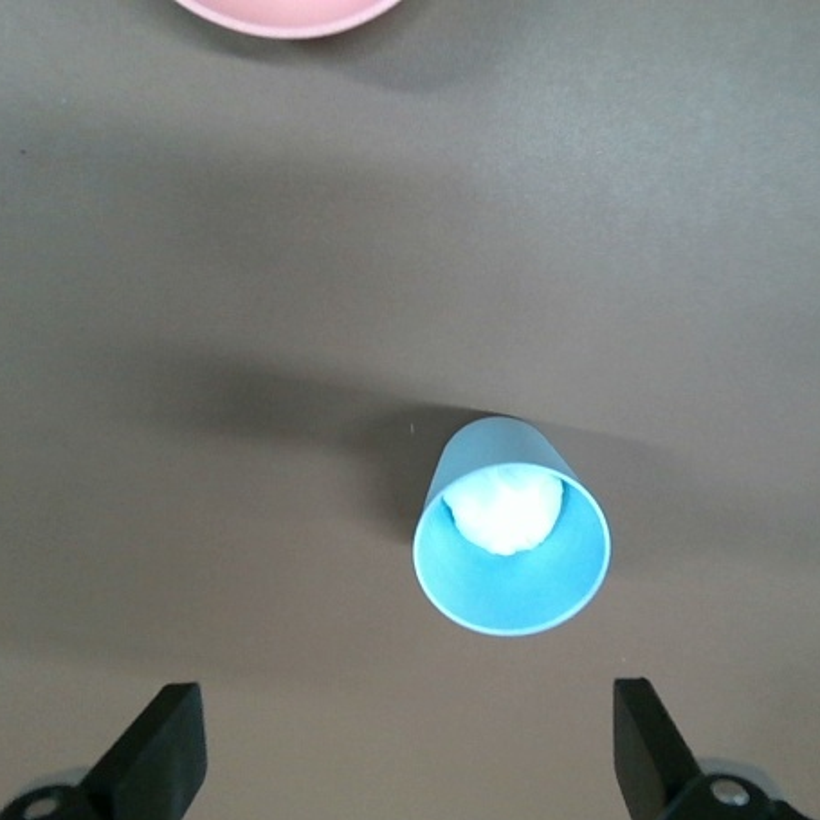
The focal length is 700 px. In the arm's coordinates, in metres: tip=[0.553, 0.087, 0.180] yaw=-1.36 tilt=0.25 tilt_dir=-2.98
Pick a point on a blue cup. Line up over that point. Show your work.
Blue cup: at (521, 593)
Where the gripper would land: (434, 425)
Offset right in the picture ≈ 0.039 m
Offset up in the picture ≈ -0.058 m
Picture right, in the arm's axes = (cos(yaw), sin(yaw)) = (cos(-1.36), sin(-1.36)) = (0.209, -0.978)
Picture up, in the arm's axes = (-sin(yaw), cos(yaw)) = (0.978, 0.209)
Move = offset right × picture right + offset up × picture up = 0.039 × (0.209, -0.978) + (-0.058) × (0.978, 0.209) = (-0.049, -0.050) m
Goal = tip + move = (0.553, 0.087) + (-0.049, -0.050) = (0.504, 0.037) m
Length of the move = √((-0.049)² + (-0.050)²) = 0.070 m
Lined up already (within 0.02 m)? 0.070 ≥ 0.02, so no
